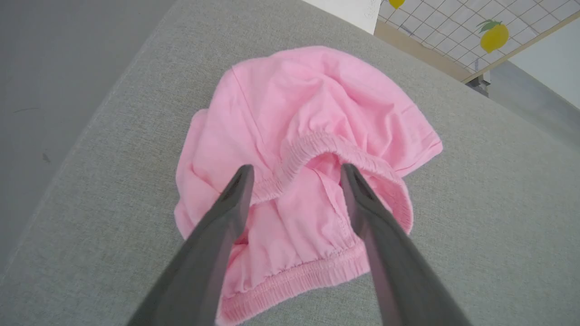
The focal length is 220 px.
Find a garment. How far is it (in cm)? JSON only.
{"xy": [309, 112], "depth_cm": 16.3}
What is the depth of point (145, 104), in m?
0.199
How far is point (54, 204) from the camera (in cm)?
16.5
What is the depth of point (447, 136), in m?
0.248
